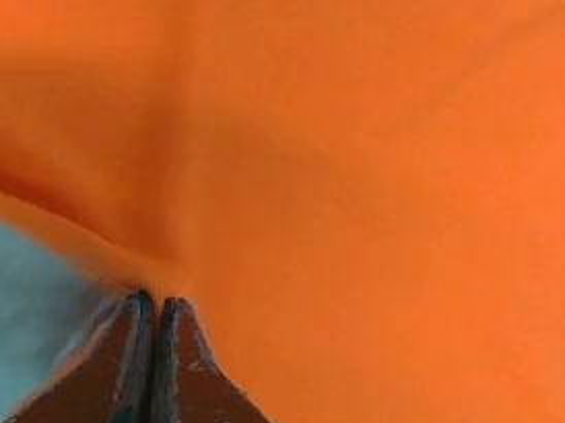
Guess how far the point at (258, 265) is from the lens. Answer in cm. 30.6
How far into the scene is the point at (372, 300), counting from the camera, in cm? 32.9
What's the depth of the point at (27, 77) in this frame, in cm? 25.3
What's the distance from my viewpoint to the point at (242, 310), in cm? 30.7
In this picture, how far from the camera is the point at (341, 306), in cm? 32.4
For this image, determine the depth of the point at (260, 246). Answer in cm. 30.4
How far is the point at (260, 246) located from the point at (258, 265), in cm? 0.7
